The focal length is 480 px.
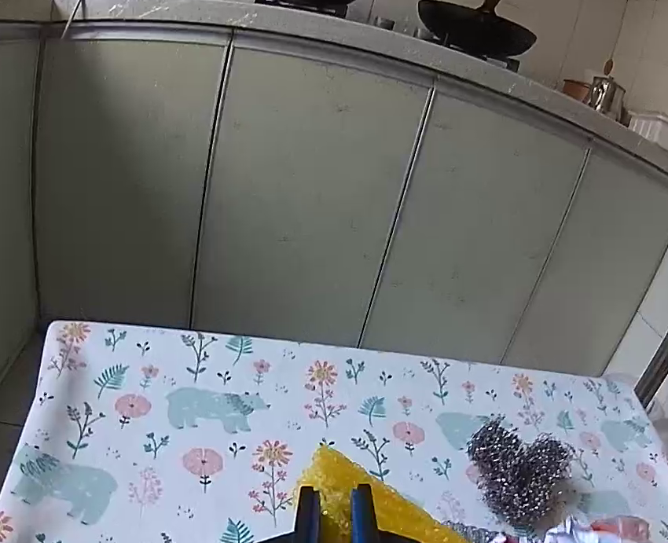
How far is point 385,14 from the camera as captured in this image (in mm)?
1319

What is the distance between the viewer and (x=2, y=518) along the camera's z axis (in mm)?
167

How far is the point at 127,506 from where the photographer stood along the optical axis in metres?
0.205

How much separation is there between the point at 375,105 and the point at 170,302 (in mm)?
597

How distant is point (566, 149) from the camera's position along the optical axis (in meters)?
0.974

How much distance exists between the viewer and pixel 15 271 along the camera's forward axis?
84.2 centimetres

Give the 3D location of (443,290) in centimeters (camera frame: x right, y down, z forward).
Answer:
(25.2, 3.9, 110.2)

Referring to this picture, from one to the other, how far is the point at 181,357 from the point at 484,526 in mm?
224

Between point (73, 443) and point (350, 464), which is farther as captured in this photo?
point (73, 443)

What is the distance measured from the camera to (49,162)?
0.855 m

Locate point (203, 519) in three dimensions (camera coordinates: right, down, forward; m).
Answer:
(-0.066, 0.120, 0.210)

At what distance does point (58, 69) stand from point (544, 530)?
3.353 feet

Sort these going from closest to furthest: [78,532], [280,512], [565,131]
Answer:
1. [78,532]
2. [280,512]
3. [565,131]

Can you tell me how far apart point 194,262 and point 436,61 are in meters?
0.637

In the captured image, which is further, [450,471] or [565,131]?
[565,131]

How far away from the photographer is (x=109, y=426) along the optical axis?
0.251 meters

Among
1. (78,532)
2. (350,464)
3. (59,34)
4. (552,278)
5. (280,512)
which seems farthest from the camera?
(552,278)

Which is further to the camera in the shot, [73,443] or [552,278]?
[552,278]

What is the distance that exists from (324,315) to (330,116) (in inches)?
17.52

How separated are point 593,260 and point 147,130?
1.056 m

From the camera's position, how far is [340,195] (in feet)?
3.217

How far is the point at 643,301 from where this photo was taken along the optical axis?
1167 mm

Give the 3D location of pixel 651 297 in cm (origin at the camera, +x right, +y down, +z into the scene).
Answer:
(87.6, 2.5, 113.7)
